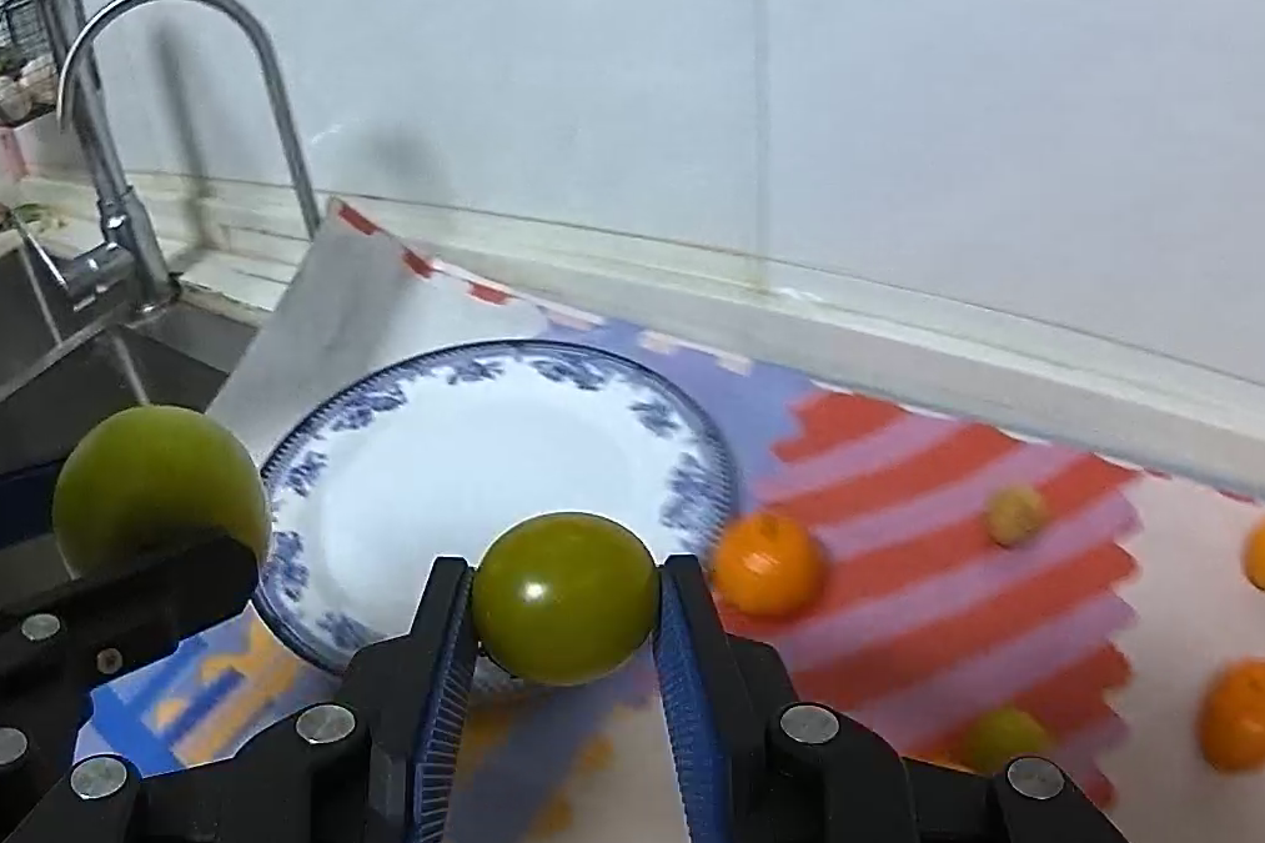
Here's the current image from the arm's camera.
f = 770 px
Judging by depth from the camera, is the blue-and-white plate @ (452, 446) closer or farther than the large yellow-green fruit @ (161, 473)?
farther
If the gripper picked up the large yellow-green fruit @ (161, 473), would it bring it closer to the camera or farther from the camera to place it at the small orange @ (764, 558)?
farther
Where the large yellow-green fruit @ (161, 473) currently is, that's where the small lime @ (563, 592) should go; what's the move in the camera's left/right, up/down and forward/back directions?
0.082 meters to the left, 0.010 meters up, 0.036 meters forward
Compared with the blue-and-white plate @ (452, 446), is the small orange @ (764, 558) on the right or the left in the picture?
right
